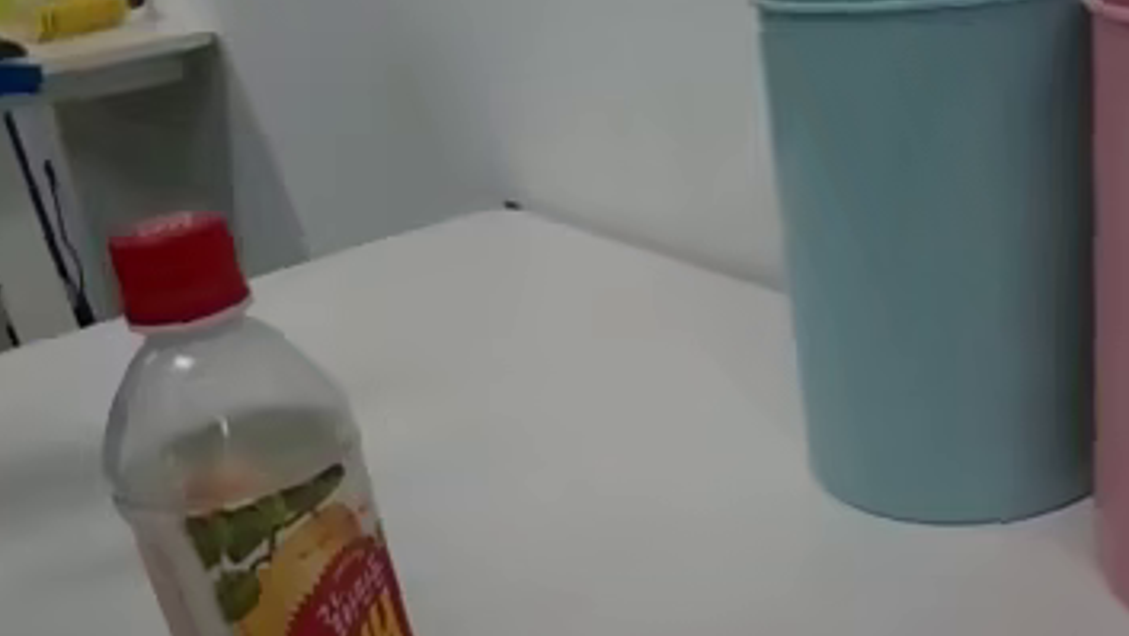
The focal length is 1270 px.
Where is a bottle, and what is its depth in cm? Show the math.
Pixel: (273, 567)
Endpoints: (151, 584), (376, 509)
Apparent span = sqrt((376 - 151)^2 + (584 - 509)^2) = 237 px
Actual span ≈ 6.3 cm
Distance from the camera = focal length * actual span / apparent span = 1270 * 6.3 / 237 = 33.8 cm
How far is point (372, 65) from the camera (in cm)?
126.4
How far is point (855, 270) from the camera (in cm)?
51.2
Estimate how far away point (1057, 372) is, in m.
0.521
